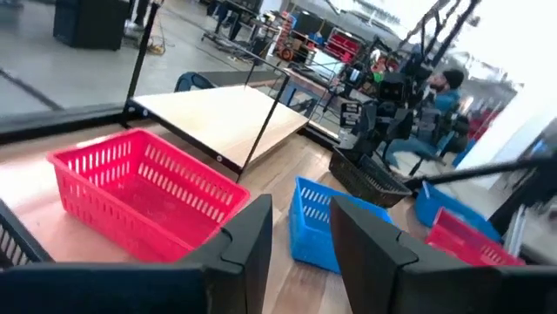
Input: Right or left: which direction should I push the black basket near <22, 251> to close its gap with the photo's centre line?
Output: right
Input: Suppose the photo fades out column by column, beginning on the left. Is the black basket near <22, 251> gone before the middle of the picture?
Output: yes
